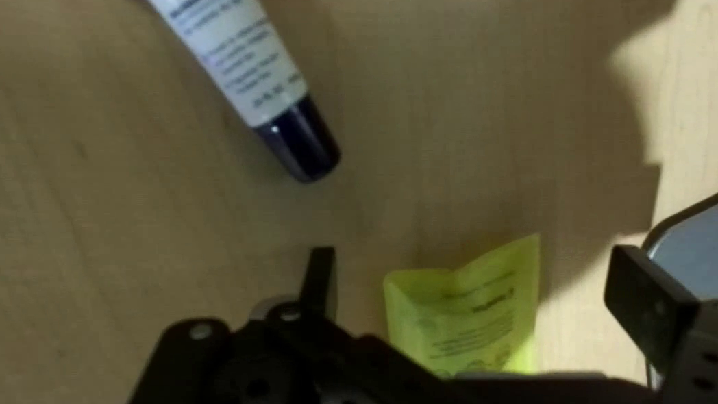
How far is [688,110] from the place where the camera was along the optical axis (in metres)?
0.200

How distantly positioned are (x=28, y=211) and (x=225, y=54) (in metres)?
0.068

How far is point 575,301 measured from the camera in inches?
8.21

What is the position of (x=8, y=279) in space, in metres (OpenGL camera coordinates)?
(-0.094, -0.021, -0.139)

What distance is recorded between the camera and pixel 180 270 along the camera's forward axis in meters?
0.153

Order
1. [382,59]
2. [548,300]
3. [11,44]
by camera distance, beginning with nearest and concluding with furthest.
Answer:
[11,44], [382,59], [548,300]

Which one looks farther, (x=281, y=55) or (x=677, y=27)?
(x=677, y=27)

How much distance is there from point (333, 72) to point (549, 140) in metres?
0.085

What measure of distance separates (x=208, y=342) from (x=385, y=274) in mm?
83

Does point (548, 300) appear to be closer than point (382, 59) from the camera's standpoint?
No

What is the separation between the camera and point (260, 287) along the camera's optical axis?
0.533 feet

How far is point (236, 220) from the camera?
0.154m

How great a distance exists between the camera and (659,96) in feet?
0.634

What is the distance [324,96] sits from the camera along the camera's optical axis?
0.153m

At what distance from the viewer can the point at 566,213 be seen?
19.4 centimetres

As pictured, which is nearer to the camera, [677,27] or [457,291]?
[457,291]

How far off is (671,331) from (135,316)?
14.9cm

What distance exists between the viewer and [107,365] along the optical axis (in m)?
0.154

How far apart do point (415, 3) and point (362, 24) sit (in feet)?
0.060

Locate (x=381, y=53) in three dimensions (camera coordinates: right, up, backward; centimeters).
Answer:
(0.7, 4.5, -15.5)

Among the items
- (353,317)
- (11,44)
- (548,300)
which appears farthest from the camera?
(548,300)

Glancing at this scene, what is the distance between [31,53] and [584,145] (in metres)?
0.177

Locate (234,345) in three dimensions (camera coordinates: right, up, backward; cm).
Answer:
(-2.7, -3.2, -11.1)
